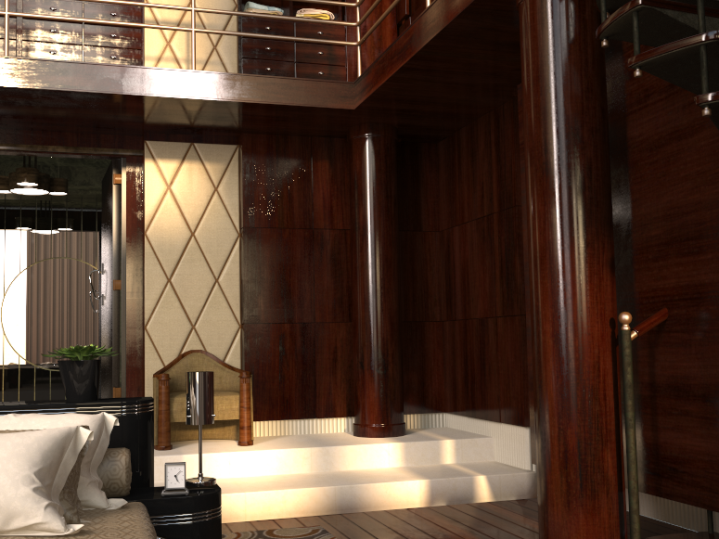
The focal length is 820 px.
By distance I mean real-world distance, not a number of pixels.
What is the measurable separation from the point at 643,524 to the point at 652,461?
0.93m

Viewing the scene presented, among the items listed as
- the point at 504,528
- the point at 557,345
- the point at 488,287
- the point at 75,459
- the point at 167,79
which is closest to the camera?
the point at 75,459

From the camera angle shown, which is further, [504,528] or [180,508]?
[504,528]

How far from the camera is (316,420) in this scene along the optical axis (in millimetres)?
5252

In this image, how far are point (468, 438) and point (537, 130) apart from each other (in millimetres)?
2341

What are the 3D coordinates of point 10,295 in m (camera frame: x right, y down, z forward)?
(-2.83, 0.21, 6.58)

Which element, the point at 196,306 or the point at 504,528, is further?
the point at 196,306

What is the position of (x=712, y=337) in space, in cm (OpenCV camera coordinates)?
(116, 22, 273)

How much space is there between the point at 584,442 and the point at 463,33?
1.85m

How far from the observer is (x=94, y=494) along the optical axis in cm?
238

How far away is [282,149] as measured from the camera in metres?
5.32

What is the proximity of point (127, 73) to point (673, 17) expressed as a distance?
2930 millimetres

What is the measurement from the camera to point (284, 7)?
5794 mm

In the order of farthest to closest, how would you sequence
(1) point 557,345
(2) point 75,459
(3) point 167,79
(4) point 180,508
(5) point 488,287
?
(5) point 488,287
(3) point 167,79
(1) point 557,345
(4) point 180,508
(2) point 75,459

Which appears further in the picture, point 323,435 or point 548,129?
point 323,435

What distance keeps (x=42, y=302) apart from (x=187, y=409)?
4349 mm

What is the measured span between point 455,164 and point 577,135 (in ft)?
7.89

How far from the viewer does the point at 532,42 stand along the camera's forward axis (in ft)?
10.1

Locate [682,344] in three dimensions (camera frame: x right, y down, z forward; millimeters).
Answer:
(1111, 259, 2867)

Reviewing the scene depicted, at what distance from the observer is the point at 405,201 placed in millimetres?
5551

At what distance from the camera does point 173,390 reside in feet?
15.9

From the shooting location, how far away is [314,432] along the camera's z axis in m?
5.23

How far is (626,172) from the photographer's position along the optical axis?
125 inches
